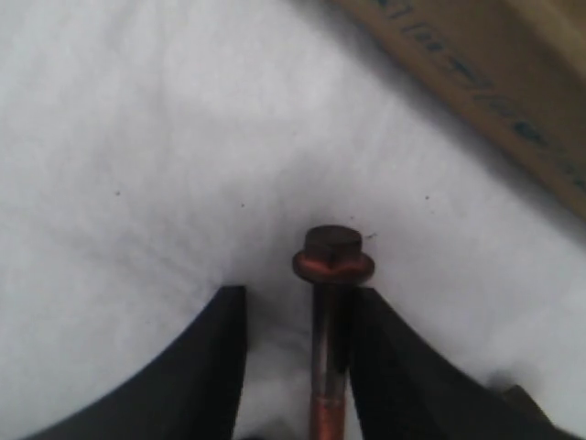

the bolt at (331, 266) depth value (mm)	106
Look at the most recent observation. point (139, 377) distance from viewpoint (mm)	75
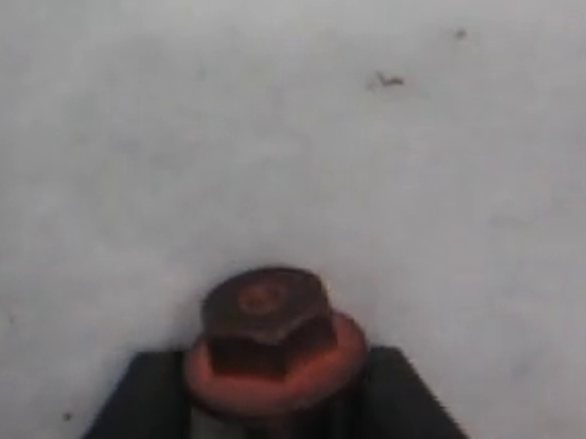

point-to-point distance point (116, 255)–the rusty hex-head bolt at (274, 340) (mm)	21
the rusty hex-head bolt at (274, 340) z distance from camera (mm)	98
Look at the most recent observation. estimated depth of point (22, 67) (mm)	98
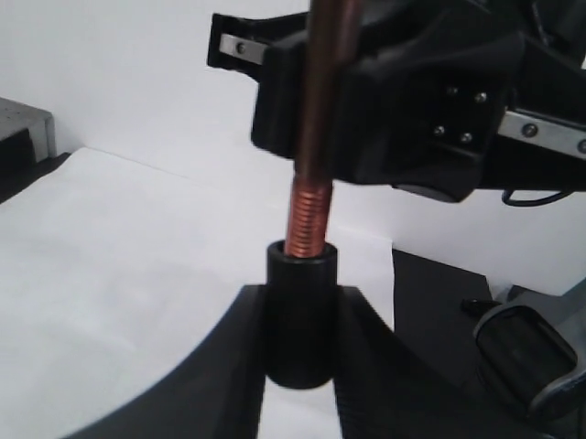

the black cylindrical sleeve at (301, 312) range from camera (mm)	104
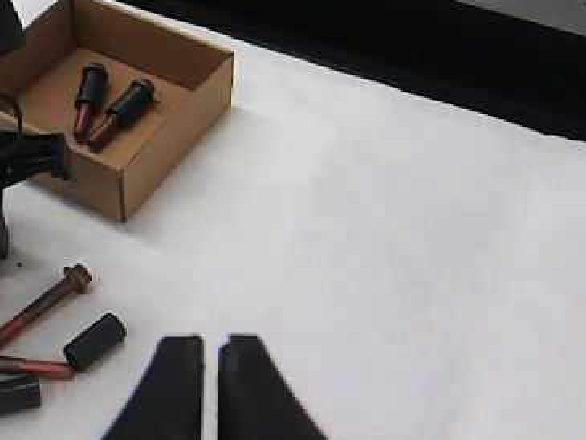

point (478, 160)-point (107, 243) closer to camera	point (107, 243)
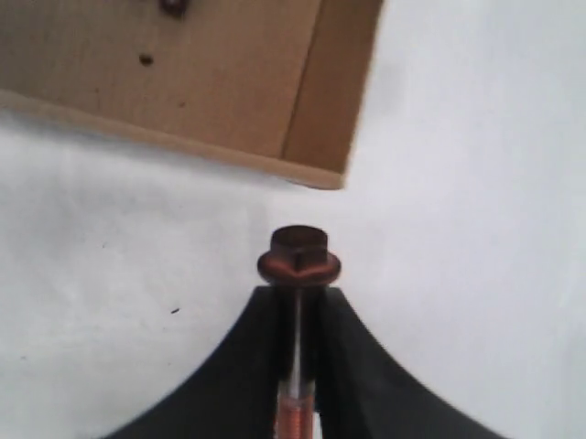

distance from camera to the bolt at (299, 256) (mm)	103
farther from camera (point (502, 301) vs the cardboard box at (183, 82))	point (502, 301)
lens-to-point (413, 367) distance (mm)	345
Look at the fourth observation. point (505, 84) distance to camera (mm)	660
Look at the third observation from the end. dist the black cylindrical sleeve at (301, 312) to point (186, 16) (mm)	601
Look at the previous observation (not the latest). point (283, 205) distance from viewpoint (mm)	536
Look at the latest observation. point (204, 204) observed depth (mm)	246
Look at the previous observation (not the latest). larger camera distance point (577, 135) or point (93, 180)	point (577, 135)
